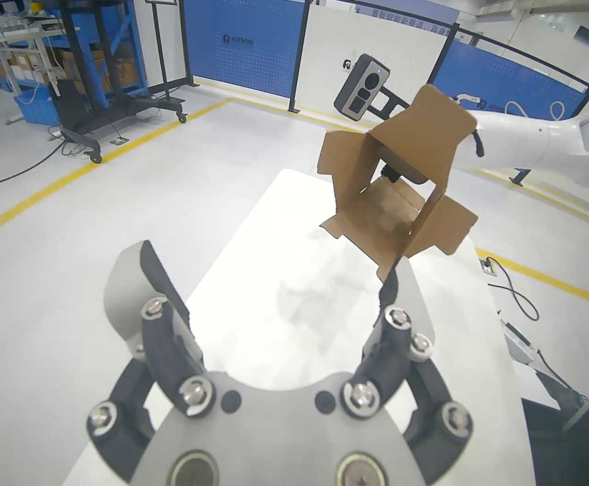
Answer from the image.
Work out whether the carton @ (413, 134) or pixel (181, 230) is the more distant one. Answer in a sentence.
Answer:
It would be pixel (181, 230).
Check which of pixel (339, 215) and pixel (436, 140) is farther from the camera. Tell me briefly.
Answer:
Probably pixel (339, 215).
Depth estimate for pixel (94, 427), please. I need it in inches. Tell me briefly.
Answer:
About 2.3 inches.
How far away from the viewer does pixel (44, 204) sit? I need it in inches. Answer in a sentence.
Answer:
It's about 48.4 inches away.
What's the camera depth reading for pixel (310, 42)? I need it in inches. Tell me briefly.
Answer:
Approximately 90.8 inches.
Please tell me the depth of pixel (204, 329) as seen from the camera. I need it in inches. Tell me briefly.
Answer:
About 13.0 inches from the camera.
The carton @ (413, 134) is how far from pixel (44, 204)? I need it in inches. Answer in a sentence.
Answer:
That's roughly 73.8 inches.
